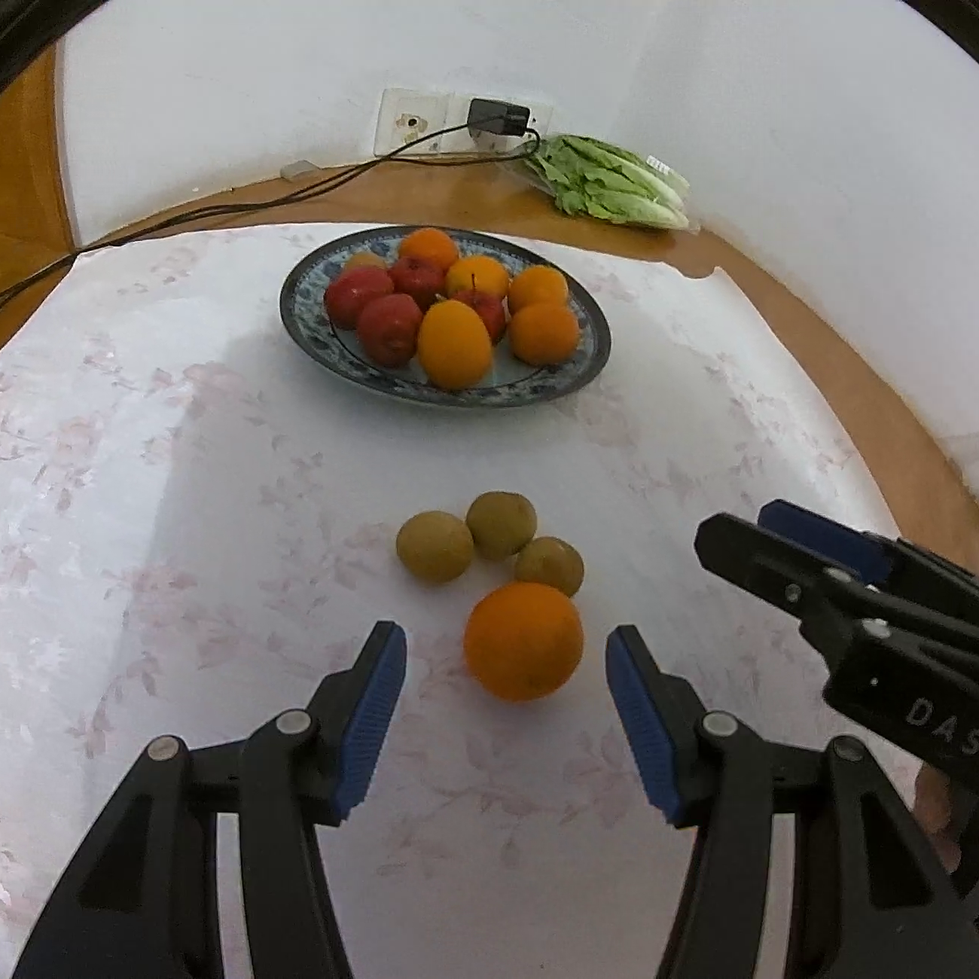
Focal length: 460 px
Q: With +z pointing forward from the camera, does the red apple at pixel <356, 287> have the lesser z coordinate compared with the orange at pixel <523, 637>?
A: no
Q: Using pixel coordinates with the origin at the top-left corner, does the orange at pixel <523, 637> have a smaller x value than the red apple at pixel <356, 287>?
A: no
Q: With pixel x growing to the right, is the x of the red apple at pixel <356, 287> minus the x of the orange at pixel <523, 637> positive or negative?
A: negative
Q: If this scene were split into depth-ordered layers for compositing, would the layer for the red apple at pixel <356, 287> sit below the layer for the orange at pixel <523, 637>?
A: yes
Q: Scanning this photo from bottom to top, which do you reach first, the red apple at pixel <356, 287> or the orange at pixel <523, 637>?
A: the orange
